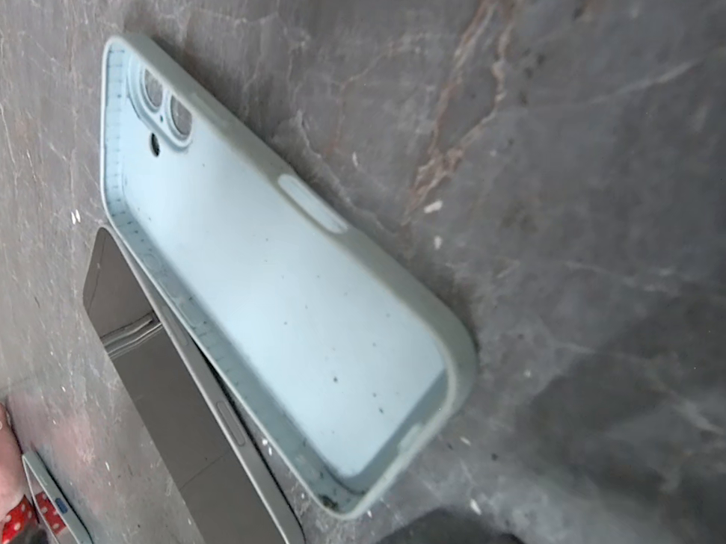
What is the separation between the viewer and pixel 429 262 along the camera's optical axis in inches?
4.53

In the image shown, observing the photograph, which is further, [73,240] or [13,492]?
[13,492]

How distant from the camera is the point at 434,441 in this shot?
12.8 cm

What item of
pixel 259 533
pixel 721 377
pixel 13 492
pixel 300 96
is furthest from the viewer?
pixel 13 492

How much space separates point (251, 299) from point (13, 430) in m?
0.563

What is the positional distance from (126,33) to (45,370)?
0.989 feet

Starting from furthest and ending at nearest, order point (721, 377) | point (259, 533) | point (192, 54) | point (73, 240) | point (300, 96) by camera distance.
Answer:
point (73, 240) → point (259, 533) → point (192, 54) → point (300, 96) → point (721, 377)

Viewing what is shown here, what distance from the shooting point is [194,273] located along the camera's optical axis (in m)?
0.178

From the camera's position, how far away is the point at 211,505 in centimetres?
22.1

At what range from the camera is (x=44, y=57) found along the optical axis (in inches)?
8.45

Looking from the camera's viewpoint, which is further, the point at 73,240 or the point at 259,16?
the point at 73,240

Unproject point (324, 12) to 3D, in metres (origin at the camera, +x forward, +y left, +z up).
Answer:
(0.114, 0.010, 0.055)

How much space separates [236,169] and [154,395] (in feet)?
0.452

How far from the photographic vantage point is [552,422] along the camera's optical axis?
0.354 ft

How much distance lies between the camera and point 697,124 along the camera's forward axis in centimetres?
8.2

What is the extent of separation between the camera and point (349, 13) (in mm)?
110

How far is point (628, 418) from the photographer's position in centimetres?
9.9

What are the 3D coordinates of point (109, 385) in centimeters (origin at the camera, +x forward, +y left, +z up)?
(27.4, 15.0, -6.3)

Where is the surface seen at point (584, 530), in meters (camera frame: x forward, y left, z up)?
(0.110, -0.042, -0.048)

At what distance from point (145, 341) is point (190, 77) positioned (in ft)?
0.412

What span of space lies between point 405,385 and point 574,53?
0.076 m

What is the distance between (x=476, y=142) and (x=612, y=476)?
0.208ft

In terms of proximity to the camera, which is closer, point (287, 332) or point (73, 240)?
point (287, 332)
